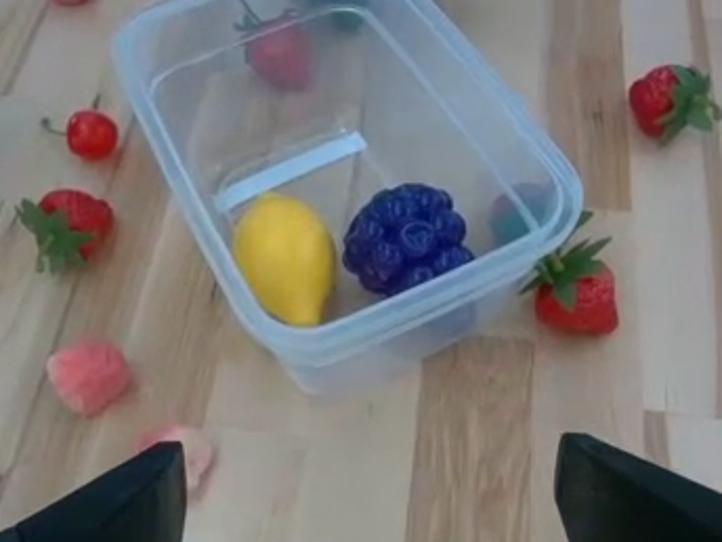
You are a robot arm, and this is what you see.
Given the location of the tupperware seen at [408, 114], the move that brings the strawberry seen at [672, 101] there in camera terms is 12.6 cm to the left, 1.0 cm down and 1.0 cm back.
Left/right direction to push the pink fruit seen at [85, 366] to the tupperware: right.
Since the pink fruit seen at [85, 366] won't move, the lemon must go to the left in the image to meet it.
